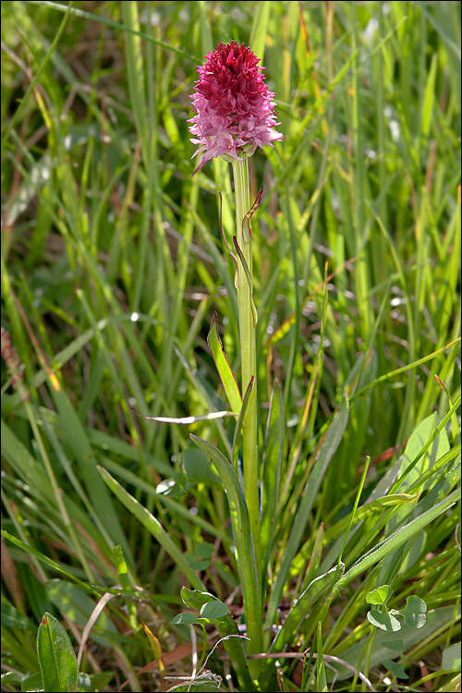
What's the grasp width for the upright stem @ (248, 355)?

4 mm

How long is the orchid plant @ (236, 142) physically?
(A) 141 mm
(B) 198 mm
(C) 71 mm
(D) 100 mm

A

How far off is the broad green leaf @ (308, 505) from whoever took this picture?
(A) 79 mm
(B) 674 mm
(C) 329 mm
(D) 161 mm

C

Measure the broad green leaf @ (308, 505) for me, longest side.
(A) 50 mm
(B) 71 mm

B

